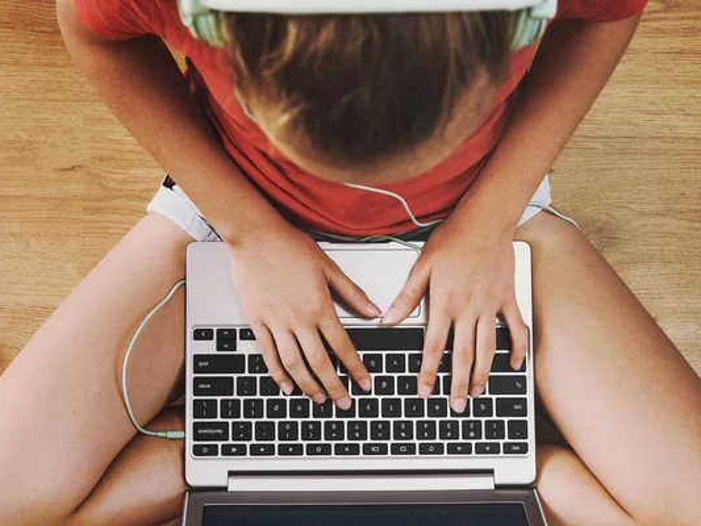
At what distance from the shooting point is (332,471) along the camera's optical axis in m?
0.70

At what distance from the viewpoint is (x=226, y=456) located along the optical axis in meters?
0.69

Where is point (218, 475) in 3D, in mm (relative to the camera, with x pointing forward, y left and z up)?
(690, 128, -207)

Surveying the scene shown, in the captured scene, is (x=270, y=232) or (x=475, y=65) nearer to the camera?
(x=475, y=65)

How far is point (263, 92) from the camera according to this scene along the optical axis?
387 mm

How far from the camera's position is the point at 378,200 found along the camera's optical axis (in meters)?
0.70

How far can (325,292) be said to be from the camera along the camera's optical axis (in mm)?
683

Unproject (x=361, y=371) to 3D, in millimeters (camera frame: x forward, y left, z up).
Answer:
(678, -10, -104)

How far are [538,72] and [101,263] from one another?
479mm

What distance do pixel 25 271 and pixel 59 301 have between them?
0.06 meters

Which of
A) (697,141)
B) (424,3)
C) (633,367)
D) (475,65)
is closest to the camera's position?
(424,3)

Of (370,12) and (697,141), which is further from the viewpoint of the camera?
(697,141)

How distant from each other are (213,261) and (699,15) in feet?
2.31

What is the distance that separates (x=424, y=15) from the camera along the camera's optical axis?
0.34 meters

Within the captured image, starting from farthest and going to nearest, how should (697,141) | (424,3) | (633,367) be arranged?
1. (697,141)
2. (633,367)
3. (424,3)

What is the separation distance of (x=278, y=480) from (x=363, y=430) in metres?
0.10

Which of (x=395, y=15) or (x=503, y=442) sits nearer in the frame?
(x=395, y=15)

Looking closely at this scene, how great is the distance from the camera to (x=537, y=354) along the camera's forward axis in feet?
2.30

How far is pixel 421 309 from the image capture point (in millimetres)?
697

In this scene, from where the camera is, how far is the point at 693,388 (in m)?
0.68

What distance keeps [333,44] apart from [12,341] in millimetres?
728

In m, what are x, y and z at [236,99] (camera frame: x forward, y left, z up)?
(0.49, 0.08, 0.11)

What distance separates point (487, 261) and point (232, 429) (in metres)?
0.30
